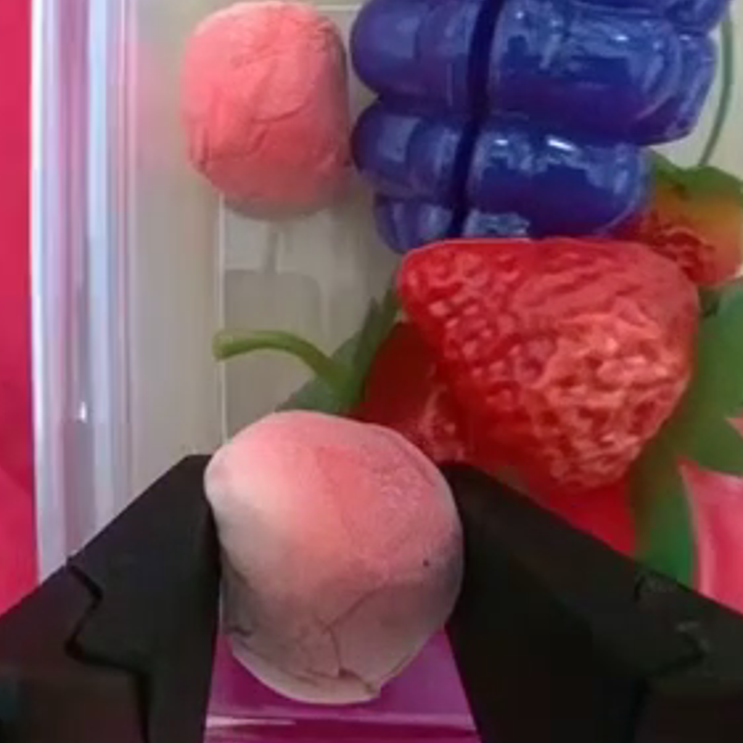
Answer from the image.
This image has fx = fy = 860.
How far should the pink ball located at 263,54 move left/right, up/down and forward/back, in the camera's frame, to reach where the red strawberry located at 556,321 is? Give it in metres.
Right by 0.033 m, down by 0.038 m and back by 0.024 m.
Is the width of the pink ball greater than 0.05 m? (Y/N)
N.
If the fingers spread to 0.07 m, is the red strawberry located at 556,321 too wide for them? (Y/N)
N.
